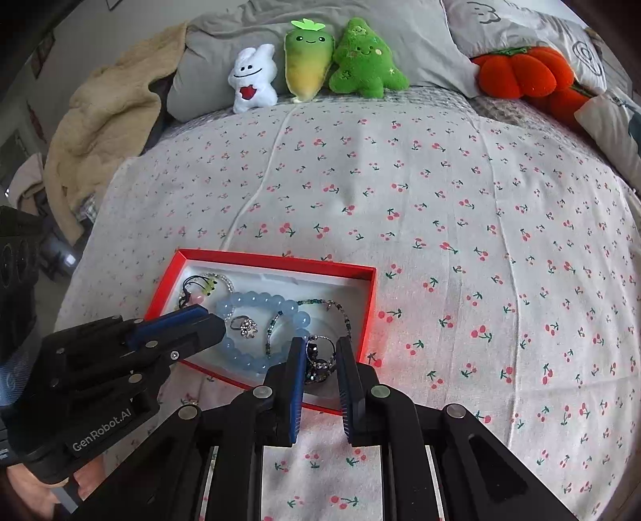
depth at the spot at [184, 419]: 60 millimetres
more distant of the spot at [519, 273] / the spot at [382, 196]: the spot at [382, 196]
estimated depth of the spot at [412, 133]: 266 millimetres
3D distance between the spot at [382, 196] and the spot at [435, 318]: 142 millimetres
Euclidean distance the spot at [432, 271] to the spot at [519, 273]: 96 millimetres
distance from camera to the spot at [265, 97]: 427 millimetres
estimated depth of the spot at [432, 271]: 195 millimetres
